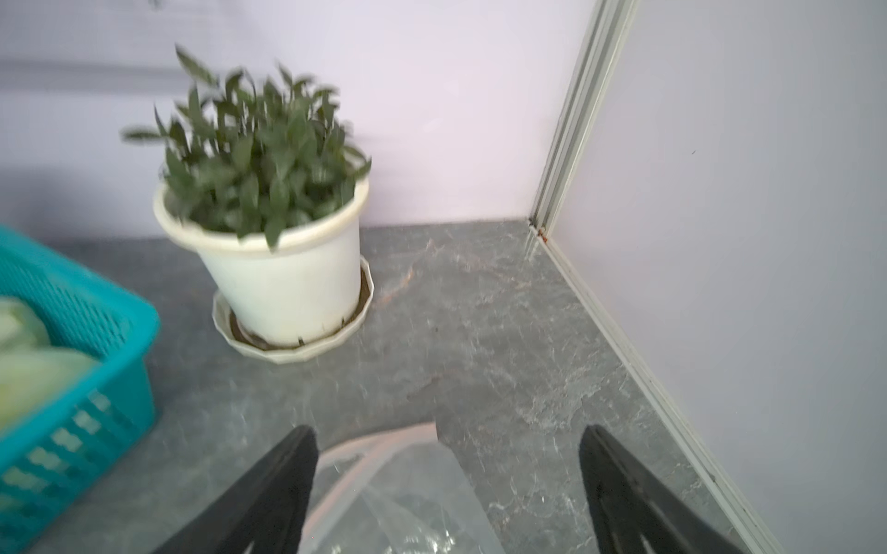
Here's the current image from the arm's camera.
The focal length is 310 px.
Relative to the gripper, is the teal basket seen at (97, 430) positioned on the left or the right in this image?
Left.
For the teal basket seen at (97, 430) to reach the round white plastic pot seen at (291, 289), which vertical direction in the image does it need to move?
Up.
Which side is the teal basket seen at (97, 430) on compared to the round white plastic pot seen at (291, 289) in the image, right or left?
Left.
